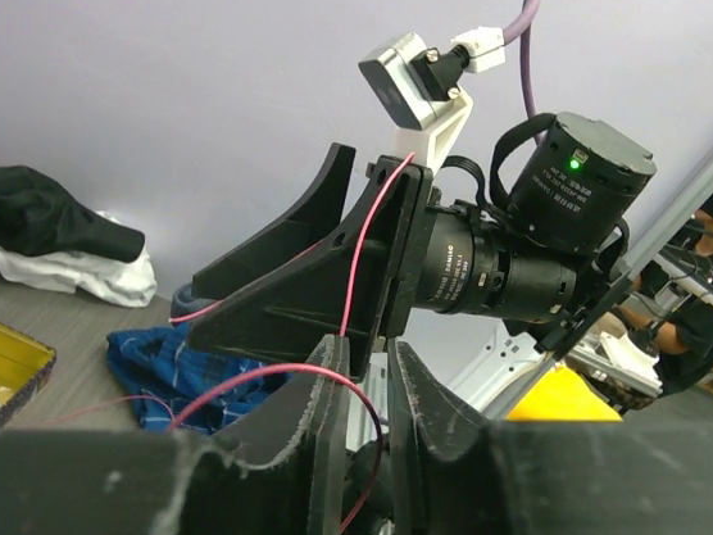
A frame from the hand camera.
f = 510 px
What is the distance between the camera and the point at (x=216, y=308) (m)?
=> approximately 0.225 metres
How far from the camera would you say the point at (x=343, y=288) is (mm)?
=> approximately 229 millimetres
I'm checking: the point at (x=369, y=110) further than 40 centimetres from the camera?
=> yes
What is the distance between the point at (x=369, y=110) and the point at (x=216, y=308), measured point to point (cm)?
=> approximately 52.6 centimetres
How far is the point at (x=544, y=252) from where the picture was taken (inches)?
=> approximately 11.1 inches
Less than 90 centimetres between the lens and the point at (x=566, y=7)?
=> yes
